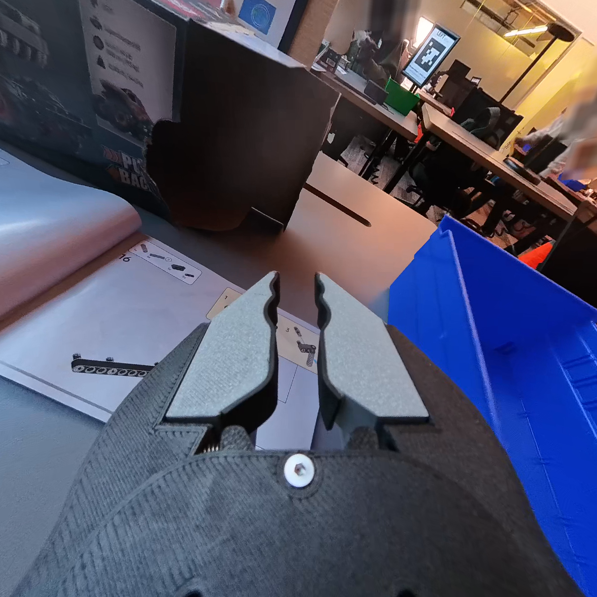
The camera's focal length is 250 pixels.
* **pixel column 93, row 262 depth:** 7.1 inches.
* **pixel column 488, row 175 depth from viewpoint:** 68.5 inches.
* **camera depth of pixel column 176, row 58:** 5.8 inches.
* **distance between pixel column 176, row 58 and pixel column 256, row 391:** 7.7 inches.
